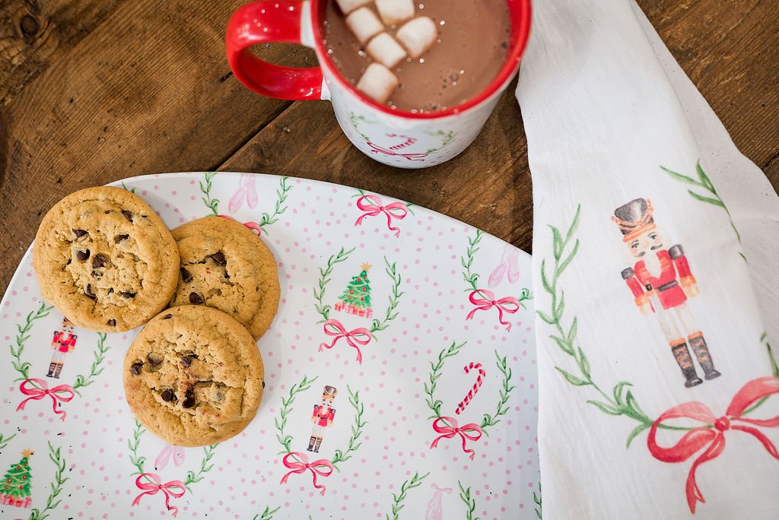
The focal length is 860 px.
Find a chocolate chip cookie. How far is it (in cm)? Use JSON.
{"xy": [106, 260], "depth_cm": 35.2}
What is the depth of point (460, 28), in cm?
30.8
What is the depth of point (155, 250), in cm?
35.0
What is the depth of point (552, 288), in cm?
35.2
